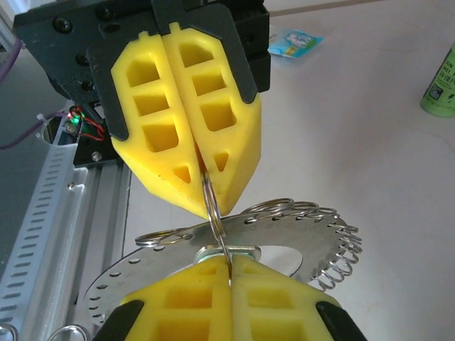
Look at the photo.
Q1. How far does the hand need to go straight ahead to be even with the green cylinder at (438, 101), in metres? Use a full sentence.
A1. The remaining forward travel before the fingers are even with the green cylinder at (438, 101) is 0.305 metres.

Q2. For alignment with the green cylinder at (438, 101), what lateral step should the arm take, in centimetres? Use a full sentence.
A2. The sideways correction needed to align the end effector with the green cylinder at (438, 101) is 27.8 centimetres to the right.

